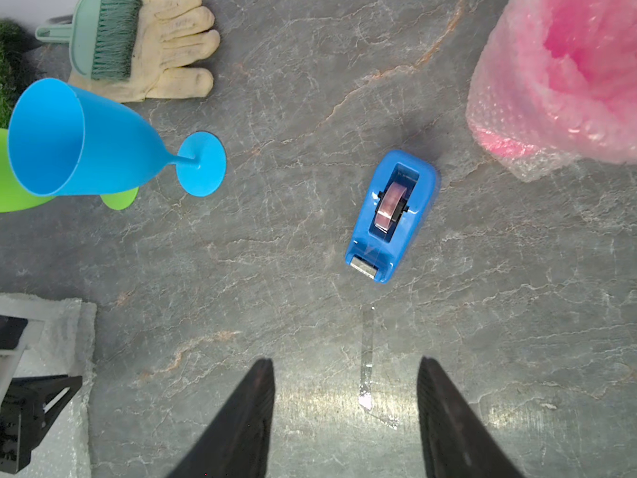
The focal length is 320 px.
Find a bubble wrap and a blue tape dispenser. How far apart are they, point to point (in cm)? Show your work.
Bubble wrap: at (57, 470), depth: about 44.3 cm
Blue tape dispenser: at (401, 193), depth: about 28.1 cm
Offset across the image: about 57.3 cm
Depth offset = 44.3 - 28.1 = 16.2 cm
Straight-line distance = sqrt(offset across the image^2 + depth offset^2) = sqrt(57.3^2 + 16.2^2) = 59.5 cm
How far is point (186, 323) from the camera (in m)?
0.40
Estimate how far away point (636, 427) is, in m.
0.27
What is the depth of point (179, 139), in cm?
41.1
